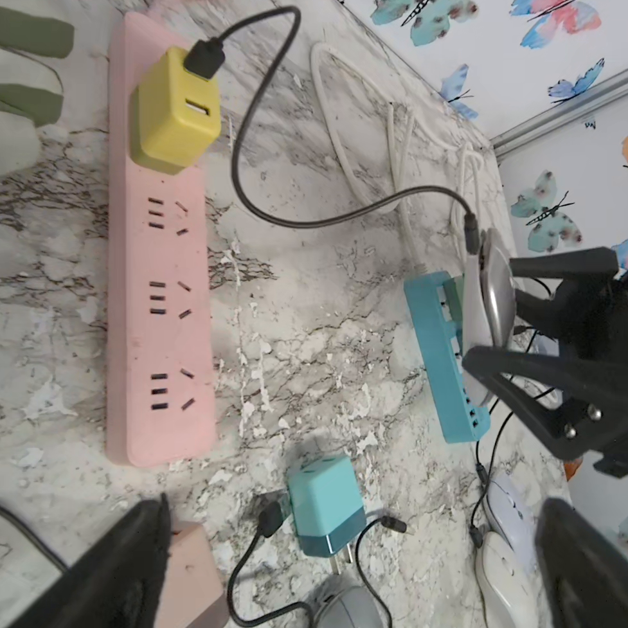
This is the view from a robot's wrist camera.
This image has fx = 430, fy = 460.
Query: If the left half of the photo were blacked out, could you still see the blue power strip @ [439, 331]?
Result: Yes.
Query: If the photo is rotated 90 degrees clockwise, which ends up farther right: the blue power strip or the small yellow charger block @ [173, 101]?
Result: The small yellow charger block.
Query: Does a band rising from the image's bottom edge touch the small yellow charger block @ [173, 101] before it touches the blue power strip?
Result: No.
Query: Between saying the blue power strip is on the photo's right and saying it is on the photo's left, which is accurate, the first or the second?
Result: The first.
